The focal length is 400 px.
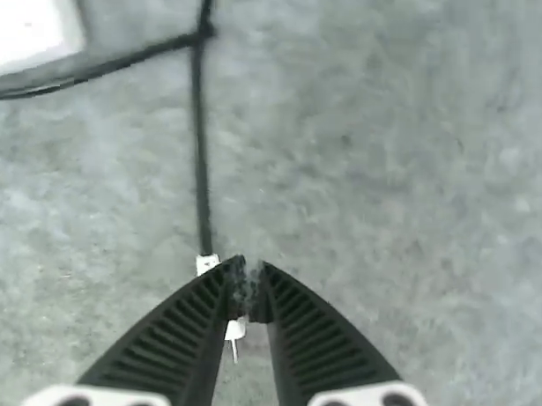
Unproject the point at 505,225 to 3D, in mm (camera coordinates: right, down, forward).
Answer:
(102, 10, 176)

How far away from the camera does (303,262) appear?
7.11 inches

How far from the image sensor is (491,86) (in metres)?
0.163

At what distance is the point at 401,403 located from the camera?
0.075 meters

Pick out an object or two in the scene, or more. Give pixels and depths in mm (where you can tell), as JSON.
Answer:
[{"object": "socket", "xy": [29, 25], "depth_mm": 154}, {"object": "two-prong plug", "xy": [208, 263]}, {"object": "metal prong", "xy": [233, 343], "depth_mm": 187}]

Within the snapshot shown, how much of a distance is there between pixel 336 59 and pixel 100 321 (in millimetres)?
158

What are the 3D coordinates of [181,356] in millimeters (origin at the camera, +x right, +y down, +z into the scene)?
(-20, 34, 88)

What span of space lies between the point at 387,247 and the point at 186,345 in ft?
0.371

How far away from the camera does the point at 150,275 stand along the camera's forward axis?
0.183 metres

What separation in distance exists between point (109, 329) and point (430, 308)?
15.0cm

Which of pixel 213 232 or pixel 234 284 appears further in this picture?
pixel 213 232

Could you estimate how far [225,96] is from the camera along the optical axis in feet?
0.537

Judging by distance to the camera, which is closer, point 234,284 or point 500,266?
point 234,284

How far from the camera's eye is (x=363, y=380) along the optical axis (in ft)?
0.270

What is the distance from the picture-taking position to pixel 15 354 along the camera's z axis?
19.3cm

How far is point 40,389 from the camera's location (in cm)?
19.7

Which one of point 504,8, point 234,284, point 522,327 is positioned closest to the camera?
point 234,284

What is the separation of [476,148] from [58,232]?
184 mm
